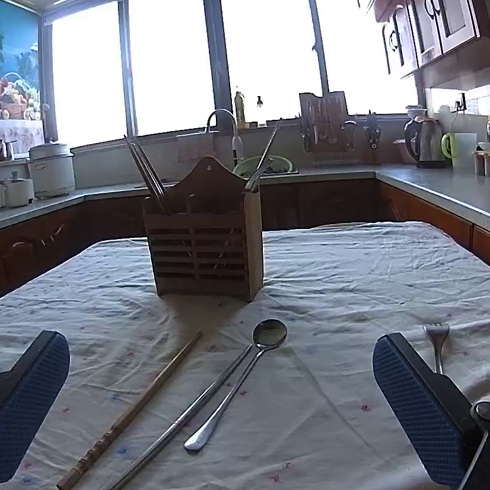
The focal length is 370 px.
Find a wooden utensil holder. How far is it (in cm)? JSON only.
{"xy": [206, 245], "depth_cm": 47.9}
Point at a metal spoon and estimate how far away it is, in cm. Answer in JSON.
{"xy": [270, 333], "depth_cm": 35.7}
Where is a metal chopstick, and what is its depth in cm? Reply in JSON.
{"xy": [173, 432], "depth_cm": 23.6}
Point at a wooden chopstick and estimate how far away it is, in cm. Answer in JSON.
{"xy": [127, 413], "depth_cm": 25.5}
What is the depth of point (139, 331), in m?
0.405
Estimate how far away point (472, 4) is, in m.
0.780
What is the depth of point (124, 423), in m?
0.246
